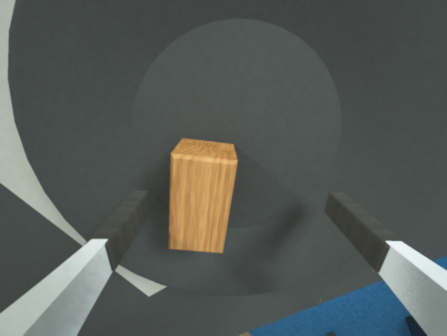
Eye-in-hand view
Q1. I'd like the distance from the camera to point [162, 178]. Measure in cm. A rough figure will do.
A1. 12 centimeters.

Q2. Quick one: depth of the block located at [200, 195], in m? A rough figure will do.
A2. It's roughly 0.09 meters from the lens.

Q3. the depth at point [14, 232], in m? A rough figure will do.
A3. 0.13 meters from the camera.

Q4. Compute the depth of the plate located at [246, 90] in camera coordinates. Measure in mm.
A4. I'd say 99 millimeters.

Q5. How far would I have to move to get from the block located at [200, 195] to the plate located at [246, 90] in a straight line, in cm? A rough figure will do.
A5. Around 6 centimeters, point to point.

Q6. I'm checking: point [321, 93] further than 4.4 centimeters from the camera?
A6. Yes.

